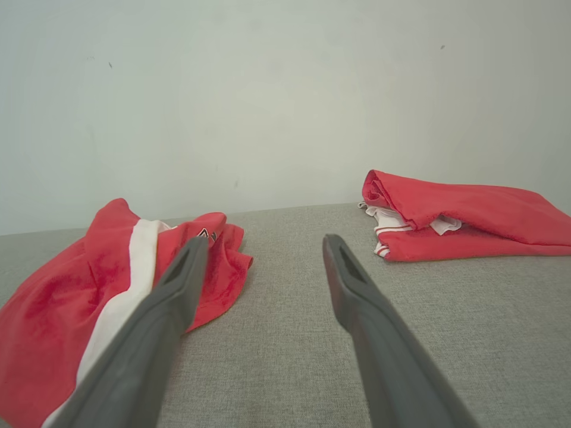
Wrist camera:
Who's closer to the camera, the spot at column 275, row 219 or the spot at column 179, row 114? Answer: The spot at column 275, row 219 is closest.
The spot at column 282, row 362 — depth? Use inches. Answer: 7.8 inches.
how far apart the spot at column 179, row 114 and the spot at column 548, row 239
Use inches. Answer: roughly 22.6 inches
